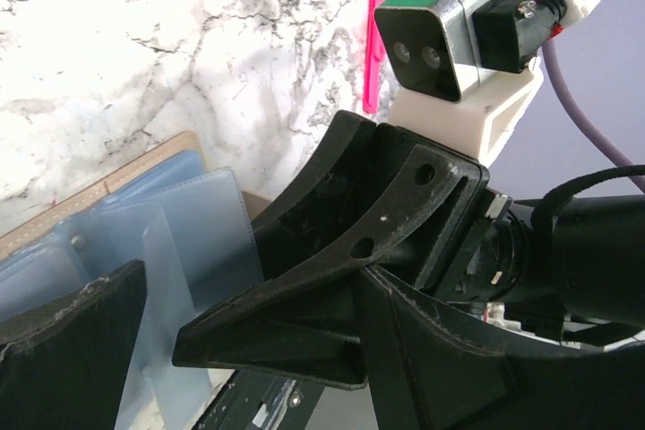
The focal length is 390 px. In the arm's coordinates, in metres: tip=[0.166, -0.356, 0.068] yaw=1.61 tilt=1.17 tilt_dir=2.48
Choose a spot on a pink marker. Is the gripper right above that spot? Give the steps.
Pink marker: pixel (374, 60)
Where the gripper would land: (250, 268)
Offset right in the image ≈ 0.295 m
Offset up in the image ≈ 0.164 m
Image right, in the arm's axes = (cos(yaw), sin(yaw)) = (cos(1.61), sin(1.61)) = (-0.039, 0.999)
Image up, in the arm's axes = (-sin(yaw), cos(yaw)) = (-0.999, -0.039)
Move = offset right * image right + offset up * image up = 0.295 * (-0.039, 0.999) + 0.164 * (-0.999, -0.039) = (-0.175, 0.288) m
New position = tip + move = (0.166, -0.356) + (-0.175, 0.288) = (-0.009, -0.068) m
Length of the move = sqrt((-0.175)^2 + 0.288^2) = 0.337 m
Lined up (within 0.02 m)? 0.337 >= 0.02, so no
